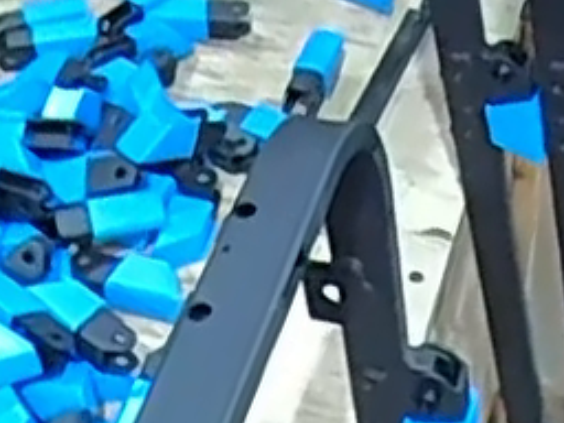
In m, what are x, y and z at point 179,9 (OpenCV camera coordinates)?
(-0.090, -0.178, 1.136)

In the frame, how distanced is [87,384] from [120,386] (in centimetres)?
3.1

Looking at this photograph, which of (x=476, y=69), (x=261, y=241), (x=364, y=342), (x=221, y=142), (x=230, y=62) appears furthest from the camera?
(x=230, y=62)

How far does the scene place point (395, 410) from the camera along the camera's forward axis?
2.158 ft

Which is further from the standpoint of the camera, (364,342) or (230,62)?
(230,62)

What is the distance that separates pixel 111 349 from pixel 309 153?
352 mm

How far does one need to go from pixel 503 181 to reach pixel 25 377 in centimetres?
36.1

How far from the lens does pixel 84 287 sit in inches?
32.71

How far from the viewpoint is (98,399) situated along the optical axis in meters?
0.791

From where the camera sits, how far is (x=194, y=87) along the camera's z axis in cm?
107.9

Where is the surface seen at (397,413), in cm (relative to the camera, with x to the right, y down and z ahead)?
(5.8, 10.2, 65.9)

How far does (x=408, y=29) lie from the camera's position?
110.9cm

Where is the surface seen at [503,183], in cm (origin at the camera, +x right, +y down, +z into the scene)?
(15.4, -1.9, 91.1)

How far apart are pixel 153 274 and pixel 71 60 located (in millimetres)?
262

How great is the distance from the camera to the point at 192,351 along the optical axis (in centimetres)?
42.2

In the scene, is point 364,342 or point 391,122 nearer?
point 364,342

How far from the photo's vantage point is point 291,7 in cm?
115.7

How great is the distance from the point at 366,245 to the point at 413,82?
0.491 m

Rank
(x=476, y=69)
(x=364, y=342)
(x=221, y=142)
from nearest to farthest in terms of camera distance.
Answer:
1. (x=364, y=342)
2. (x=476, y=69)
3. (x=221, y=142)

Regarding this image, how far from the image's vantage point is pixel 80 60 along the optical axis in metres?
1.081

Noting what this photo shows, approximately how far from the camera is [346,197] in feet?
1.864

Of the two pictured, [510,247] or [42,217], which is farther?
[510,247]

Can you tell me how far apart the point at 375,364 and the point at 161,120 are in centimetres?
34.6
